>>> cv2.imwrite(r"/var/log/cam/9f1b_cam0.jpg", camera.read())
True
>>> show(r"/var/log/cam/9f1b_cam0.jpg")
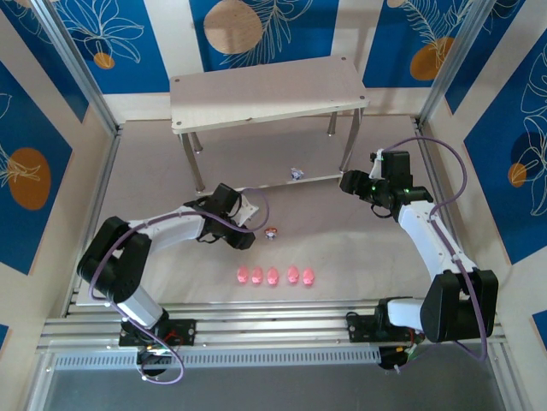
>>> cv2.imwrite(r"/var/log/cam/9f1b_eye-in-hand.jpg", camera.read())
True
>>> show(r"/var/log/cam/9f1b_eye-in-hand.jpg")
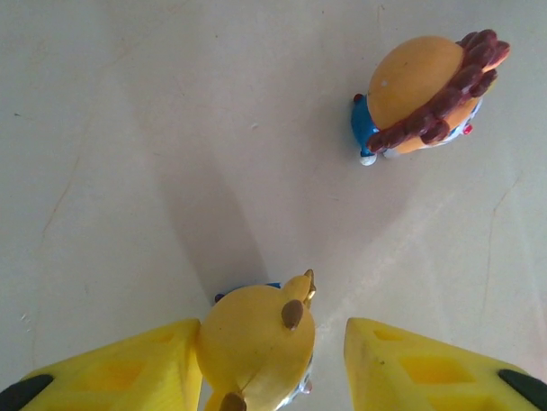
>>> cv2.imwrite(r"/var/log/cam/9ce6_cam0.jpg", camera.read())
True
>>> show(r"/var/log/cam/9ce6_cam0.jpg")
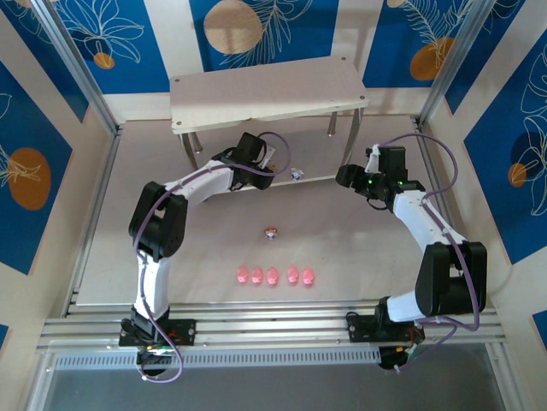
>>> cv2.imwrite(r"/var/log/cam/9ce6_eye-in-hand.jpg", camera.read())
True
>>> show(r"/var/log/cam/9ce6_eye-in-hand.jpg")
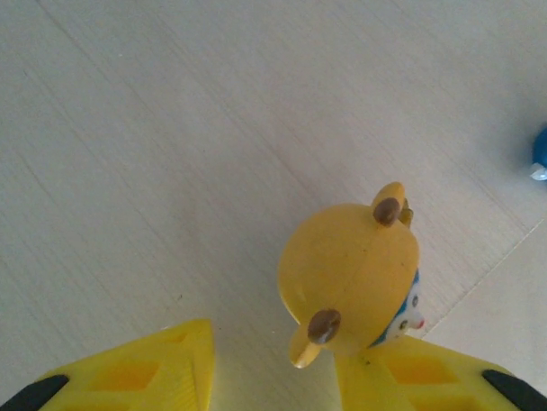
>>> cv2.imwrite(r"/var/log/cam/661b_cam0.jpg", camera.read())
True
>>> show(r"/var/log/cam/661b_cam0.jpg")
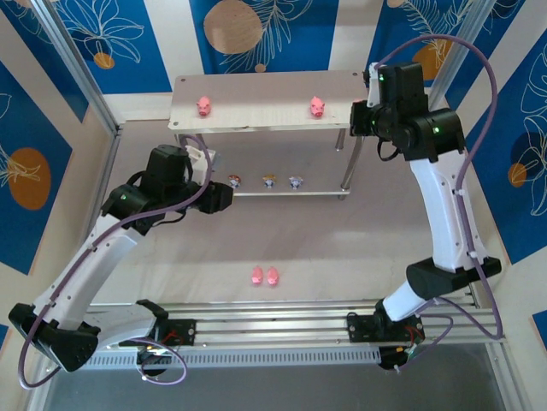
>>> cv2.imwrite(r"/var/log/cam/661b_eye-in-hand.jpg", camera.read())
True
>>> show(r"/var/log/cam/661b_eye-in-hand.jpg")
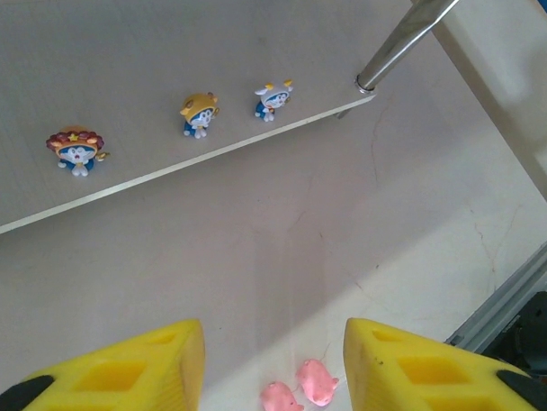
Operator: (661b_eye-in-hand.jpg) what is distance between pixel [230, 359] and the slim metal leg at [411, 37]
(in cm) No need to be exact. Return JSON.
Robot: {"value_cm": 38}
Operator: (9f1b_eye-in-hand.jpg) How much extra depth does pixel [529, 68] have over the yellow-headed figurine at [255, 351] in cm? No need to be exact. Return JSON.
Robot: {"value_cm": 6}
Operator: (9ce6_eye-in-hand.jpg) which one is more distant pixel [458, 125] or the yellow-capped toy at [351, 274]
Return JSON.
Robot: {"value": "pixel [458, 125]"}
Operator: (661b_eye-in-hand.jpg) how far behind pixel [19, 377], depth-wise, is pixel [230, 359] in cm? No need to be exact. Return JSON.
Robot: {"value_cm": 7}
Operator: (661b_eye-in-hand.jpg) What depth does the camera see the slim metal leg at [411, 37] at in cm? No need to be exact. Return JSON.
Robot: {"value_cm": 38}
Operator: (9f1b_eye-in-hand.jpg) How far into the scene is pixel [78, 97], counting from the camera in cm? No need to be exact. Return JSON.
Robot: {"value_cm": 10}
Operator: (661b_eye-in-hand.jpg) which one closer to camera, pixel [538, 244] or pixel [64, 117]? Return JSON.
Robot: {"value": "pixel [64, 117]"}
